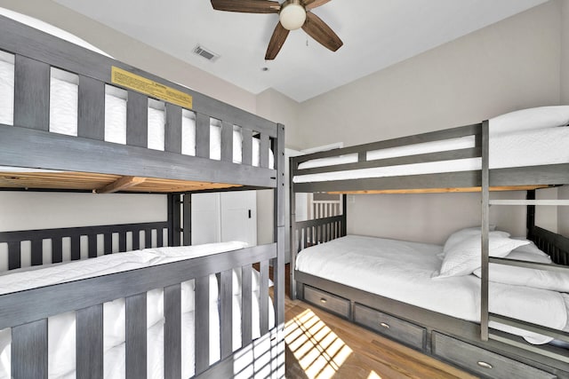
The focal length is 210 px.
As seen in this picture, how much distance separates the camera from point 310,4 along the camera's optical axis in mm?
1656

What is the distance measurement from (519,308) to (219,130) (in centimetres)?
184

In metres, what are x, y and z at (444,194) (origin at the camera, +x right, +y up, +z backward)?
(1.87, -0.06, -2.45)

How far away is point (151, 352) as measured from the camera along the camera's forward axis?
2.53 ft

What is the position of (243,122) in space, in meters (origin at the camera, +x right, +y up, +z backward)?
(-0.21, 0.33, -1.05)

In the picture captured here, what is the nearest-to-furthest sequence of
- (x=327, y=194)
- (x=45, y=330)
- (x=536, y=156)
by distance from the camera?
1. (x=45, y=330)
2. (x=536, y=156)
3. (x=327, y=194)

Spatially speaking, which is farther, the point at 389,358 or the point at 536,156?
the point at 389,358

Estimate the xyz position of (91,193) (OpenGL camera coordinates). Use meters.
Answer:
(-1.76, -0.04, -1.90)

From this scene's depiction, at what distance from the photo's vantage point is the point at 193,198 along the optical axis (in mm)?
2697

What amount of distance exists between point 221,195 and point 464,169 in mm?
2681

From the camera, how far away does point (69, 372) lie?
64 cm

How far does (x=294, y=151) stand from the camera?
12.1 feet

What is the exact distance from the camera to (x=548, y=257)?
1382mm

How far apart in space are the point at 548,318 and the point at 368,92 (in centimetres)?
287

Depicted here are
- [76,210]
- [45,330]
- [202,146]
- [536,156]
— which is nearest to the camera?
[45,330]

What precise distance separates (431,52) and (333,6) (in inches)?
56.9

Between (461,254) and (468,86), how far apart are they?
1.98 meters

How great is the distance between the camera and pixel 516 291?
1.18 m

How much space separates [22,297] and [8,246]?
1.65 m

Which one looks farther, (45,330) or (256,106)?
(256,106)

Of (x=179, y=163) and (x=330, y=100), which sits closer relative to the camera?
(x=179, y=163)

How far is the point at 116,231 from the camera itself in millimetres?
1967

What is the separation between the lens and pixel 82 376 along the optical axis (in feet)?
2.04
